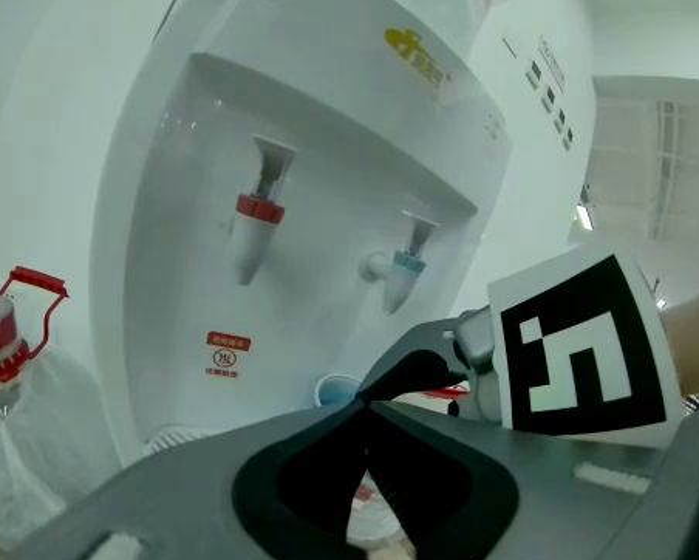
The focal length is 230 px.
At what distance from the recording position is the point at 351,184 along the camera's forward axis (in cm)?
16.5

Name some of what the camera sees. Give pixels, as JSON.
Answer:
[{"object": "water dispenser", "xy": [327, 101]}]

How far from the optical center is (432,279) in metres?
0.22

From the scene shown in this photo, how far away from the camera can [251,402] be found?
201mm

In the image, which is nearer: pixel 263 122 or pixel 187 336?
pixel 263 122

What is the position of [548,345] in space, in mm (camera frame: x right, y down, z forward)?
(71, 23, 66)

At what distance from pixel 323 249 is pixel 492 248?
65.8cm

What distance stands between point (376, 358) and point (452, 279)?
0.12 metres

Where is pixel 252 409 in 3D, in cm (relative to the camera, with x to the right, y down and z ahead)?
(-9.7, 12.7, 20.4)

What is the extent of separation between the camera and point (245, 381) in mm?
191

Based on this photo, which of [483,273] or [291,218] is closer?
[291,218]

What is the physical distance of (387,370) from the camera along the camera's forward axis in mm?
171

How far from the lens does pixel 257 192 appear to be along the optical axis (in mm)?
108

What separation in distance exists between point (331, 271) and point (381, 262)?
0.04 meters

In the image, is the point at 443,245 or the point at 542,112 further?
the point at 542,112

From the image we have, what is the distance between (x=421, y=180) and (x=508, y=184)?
2.086 ft

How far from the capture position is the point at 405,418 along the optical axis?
8.3cm

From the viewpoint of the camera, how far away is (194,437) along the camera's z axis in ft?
0.57
